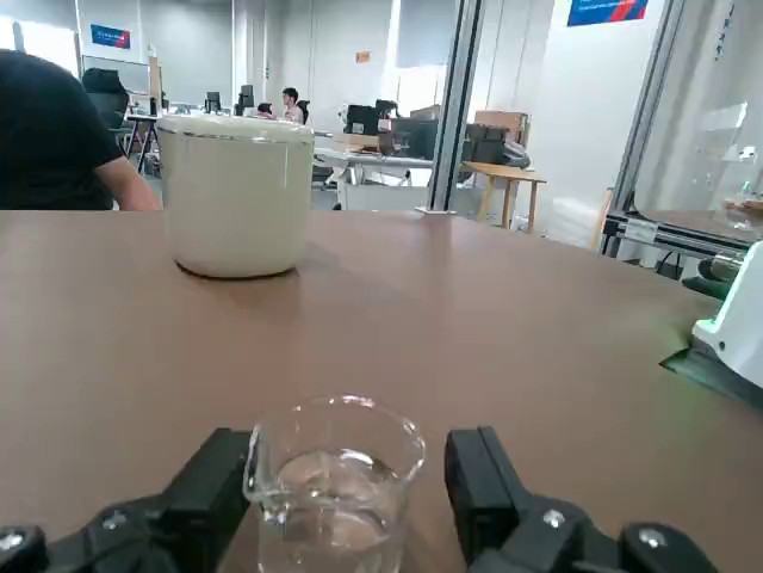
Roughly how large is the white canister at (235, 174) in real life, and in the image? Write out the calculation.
Actual span ≈ 13.6 cm
Endpoints: (235, 117), (235, 277)
Apparent span = 277 − 117 = 160 px
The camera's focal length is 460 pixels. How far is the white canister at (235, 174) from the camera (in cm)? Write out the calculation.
Distance from the camera = focal length × actual span / apparent span = 460 × 13.6 / 160 = 39.1 cm
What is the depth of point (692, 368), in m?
0.350
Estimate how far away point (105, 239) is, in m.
0.494
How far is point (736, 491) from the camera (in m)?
0.221
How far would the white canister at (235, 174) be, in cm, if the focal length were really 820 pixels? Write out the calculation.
Distance from the camera = focal length × actual span / apparent span = 820 × 13.6 / 160 = 69.7 cm
